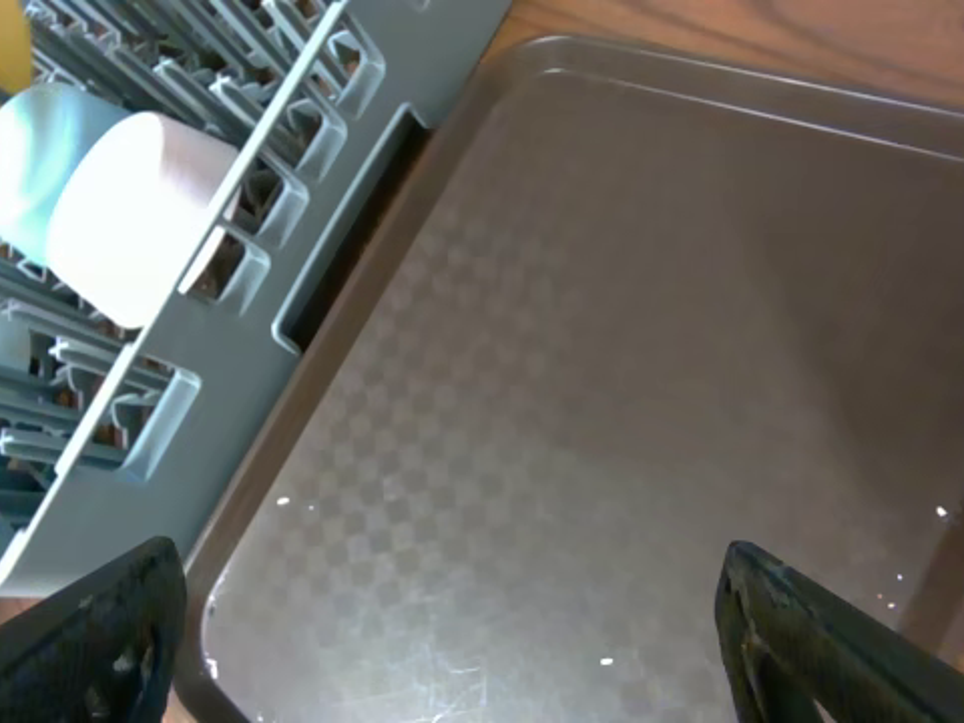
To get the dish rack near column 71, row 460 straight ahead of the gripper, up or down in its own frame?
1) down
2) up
1)
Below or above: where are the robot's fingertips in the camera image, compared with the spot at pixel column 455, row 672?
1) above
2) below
1)
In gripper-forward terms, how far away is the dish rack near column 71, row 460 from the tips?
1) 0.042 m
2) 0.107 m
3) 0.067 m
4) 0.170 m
4)
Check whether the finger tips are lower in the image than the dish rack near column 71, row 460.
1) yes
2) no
1)
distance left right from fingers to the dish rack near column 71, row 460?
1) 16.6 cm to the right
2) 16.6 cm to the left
2)
